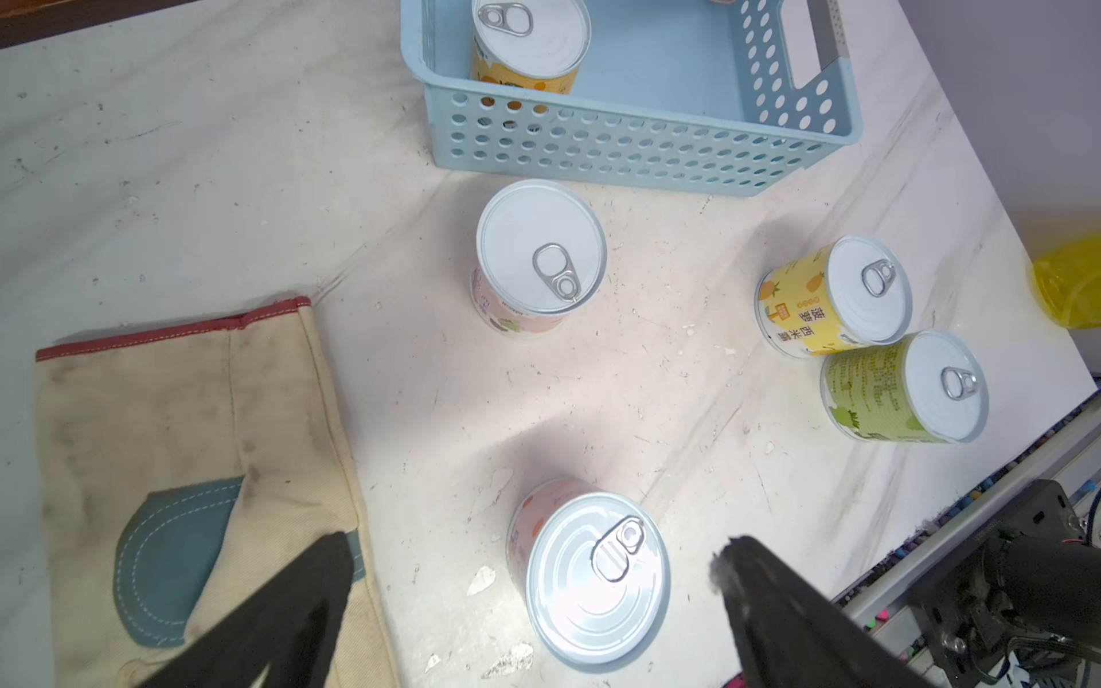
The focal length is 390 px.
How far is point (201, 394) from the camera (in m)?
0.207
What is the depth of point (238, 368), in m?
0.211
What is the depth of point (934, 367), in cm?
26.7
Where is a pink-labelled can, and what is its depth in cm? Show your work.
Location: (541, 239)
Edges: (476, 251), (606, 267)
Apparent size = sqrt((606 - 476)^2 + (267 - 251)^2) = 131 px
Actual size ≈ 7.4 cm
Distance from the camera = focal length * actual size / apparent size = 390 * 7.4 / 131 = 22.0 cm
